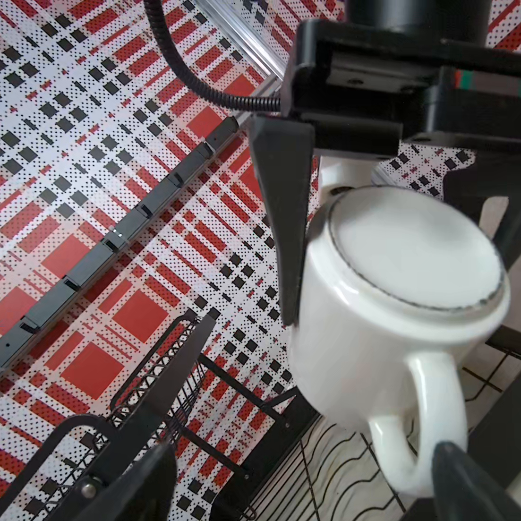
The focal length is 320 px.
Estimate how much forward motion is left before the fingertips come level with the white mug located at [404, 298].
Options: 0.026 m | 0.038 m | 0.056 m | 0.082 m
0.026 m
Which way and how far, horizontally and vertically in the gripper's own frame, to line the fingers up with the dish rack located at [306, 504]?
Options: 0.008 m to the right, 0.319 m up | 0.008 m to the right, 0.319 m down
0.008 m to the right, 0.319 m down
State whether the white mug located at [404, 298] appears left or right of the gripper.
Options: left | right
right
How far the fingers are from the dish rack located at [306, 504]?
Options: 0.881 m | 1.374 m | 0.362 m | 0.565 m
0.362 m
